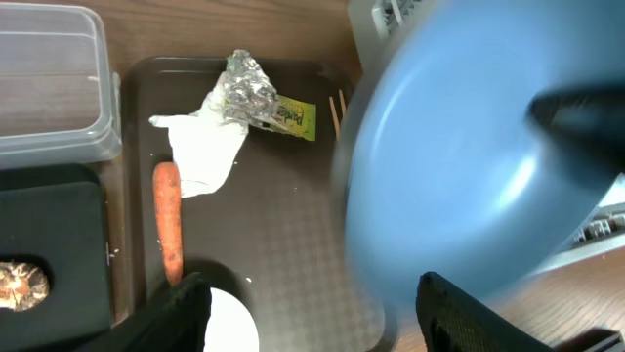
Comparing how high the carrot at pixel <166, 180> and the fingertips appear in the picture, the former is higher.
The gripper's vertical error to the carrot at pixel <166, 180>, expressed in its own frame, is 8.3 cm down.
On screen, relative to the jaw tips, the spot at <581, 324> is lower.
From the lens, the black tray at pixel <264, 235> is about 38.6 cm away.
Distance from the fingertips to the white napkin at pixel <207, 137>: 32.1 cm.
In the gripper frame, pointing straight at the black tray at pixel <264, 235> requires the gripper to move down.
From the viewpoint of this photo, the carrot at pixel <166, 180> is 34.4 cm away.
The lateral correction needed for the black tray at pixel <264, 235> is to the left.
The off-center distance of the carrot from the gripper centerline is 16.1 cm left.
